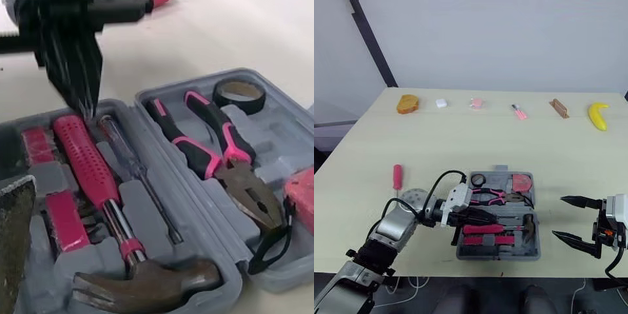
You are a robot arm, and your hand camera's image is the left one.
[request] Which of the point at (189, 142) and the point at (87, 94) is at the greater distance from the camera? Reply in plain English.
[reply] Checking the point at (189, 142) against the point at (87, 94), the farther from the camera turns out to be the point at (189, 142).
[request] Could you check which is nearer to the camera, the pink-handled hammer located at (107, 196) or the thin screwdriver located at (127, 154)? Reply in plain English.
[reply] Between the thin screwdriver located at (127, 154) and the pink-handled hammer located at (107, 196), the nearer to the camera turns out to be the pink-handled hammer.
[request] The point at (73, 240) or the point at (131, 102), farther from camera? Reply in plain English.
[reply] Ranking the point at (73, 240) and the point at (131, 102) by depth, the farther comes out as the point at (131, 102).
